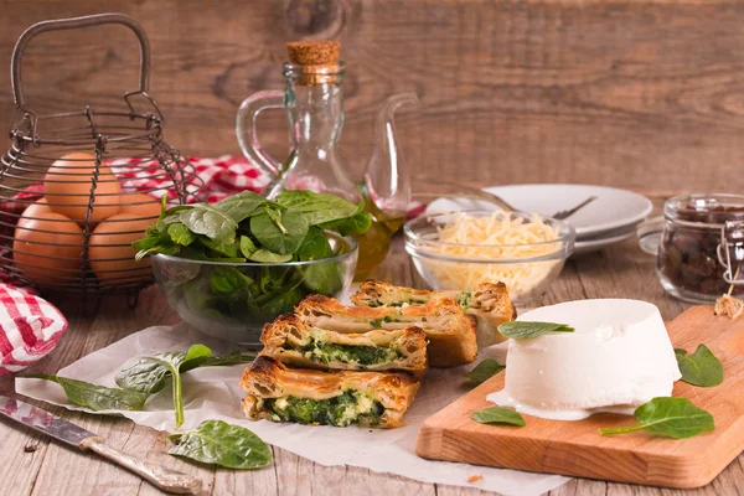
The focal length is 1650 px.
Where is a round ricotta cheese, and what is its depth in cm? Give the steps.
Pixel: (589, 361)
Opposite edges: (487, 398), (671, 344)
Size in the image = sqrt((671 - 487)^2 + (398 - 344)^2) = 192 px
Physical size: about 11.2 cm
Depth = focal length * physical size / size in the image = 1650 * 11.2 / 192 = 96.2 cm
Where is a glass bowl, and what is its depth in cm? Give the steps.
Pixel: (249, 288)
Opposite edges: (168, 300), (354, 270)
Size in the image = sqrt((354 - 168)^2 + (300 - 270)^2) = 188 px
Physical size: about 12.7 cm
Depth = focal length * physical size / size in the image = 1650 * 12.7 / 188 = 111.5 cm
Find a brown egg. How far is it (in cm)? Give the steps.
Pixel: (78, 189)
Opposite edges: (47, 172), (119, 207)
Size in the image = sqrt((119 - 47)^2 + (207 - 172)^2) = 80 px
Physical size: about 5.8 cm
Depth = focal length * physical size / size in the image = 1650 * 5.8 / 80 = 119.6 cm
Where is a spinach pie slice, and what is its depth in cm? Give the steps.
Pixel: (394, 318)
Opposite edges: (295, 306), (474, 337)
Size in the image = sqrt((474 - 295)^2 + (337 - 306)^2) = 182 px
Physical size: about 11.4 cm
Depth = focal length * physical size / size in the image = 1650 * 11.4 / 182 = 103.4 cm
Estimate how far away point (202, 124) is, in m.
1.667
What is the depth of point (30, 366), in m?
1.113
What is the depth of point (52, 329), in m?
1.099
